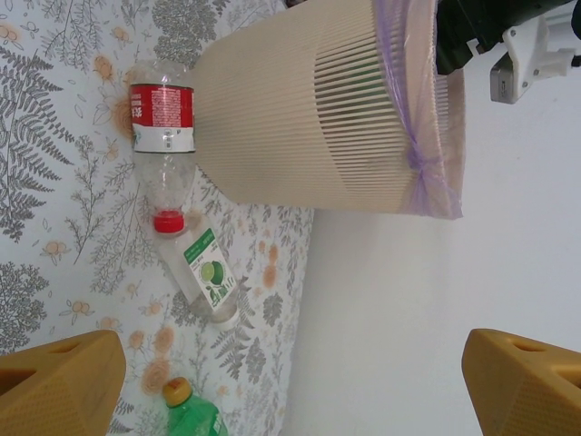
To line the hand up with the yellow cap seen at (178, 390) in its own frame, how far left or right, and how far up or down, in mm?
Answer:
left by 130 millimeters / down by 285 millimeters
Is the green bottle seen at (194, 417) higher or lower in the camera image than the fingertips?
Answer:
lower
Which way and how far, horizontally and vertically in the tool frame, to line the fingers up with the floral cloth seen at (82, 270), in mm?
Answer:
left by 201 millimeters / down by 123 millimeters
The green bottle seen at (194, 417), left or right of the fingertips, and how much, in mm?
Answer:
left by 113 millimeters
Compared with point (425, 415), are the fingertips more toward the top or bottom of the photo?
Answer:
top
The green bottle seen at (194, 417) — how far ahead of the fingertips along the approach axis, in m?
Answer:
0.199 meters
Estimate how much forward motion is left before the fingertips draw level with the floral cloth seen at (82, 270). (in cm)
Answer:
21.3 centimeters
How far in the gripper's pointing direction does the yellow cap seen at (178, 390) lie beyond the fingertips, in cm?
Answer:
20.8 centimeters
